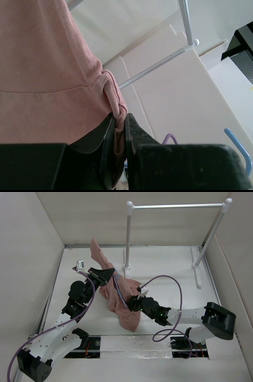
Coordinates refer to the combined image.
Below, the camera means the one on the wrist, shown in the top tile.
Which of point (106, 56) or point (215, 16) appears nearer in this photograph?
point (106, 56)

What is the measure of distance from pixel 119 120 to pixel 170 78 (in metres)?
0.763

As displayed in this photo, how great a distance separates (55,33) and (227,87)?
2010mm

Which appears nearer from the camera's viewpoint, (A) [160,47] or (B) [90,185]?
(B) [90,185]

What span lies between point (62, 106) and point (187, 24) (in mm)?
487

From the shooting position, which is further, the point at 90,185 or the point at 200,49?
the point at 200,49

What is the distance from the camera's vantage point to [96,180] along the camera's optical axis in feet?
0.202

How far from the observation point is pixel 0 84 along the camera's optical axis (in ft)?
0.599

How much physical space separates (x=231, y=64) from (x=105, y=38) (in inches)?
64.31

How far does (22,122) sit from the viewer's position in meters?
0.175

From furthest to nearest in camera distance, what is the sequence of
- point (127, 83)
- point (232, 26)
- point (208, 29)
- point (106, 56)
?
point (232, 26), point (208, 29), point (106, 56), point (127, 83)

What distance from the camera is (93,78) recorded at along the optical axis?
140 mm

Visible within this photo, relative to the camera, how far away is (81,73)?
15.0 centimetres

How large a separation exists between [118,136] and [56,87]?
0.288 ft

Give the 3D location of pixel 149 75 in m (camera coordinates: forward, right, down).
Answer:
(0.903, 0.128, -0.110)

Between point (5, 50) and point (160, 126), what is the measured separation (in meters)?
0.754

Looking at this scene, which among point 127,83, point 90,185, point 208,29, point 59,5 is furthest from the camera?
point 208,29

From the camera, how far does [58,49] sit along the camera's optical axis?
0.525 ft

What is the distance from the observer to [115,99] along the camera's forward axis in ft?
0.426

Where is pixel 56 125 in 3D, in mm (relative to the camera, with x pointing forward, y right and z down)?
(167, -72, 32)

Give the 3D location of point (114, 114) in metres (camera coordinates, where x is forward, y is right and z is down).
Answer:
(0.129, -0.010, 0.015)

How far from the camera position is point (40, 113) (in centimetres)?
17.1

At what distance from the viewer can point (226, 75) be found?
5.949 ft
